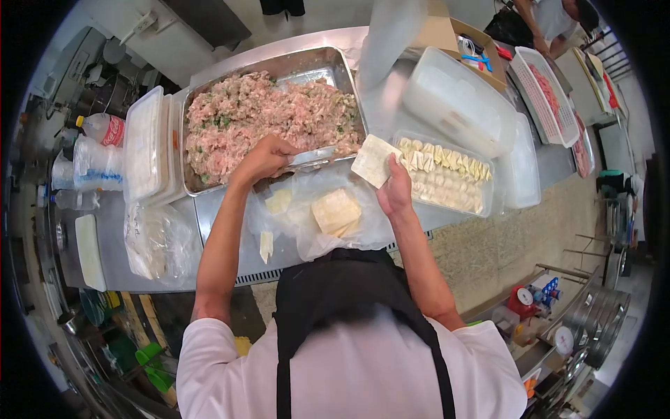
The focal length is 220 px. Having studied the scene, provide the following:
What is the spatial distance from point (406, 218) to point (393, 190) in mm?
55

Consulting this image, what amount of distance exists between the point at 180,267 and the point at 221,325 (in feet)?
1.114

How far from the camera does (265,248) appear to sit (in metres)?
0.525

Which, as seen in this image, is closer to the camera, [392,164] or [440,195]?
[392,164]

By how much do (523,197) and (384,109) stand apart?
0.535 metres

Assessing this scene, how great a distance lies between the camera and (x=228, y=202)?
32.6cm

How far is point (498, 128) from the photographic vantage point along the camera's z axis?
1.507ft

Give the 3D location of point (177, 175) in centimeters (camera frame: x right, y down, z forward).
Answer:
(-43.7, -9.4, 47.5)

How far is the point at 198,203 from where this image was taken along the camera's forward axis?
530mm

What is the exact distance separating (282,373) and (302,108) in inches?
19.38

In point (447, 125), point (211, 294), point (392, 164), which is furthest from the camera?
point (447, 125)

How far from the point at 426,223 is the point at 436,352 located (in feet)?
1.378

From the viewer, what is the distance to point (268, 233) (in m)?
0.520

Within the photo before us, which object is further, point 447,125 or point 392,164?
point 447,125

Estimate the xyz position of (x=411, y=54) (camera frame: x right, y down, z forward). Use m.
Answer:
(0.226, -0.453, 0.479)

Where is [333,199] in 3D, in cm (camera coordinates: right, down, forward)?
(-0.3, -2.3, 48.8)

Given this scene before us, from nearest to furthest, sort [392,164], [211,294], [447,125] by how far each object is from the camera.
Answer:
[211,294] < [392,164] < [447,125]

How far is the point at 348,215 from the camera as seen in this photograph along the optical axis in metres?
0.486

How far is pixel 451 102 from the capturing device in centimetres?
46.9

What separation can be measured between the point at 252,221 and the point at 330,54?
0.488m

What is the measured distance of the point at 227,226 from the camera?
329 millimetres

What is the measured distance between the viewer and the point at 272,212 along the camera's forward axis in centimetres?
51.1
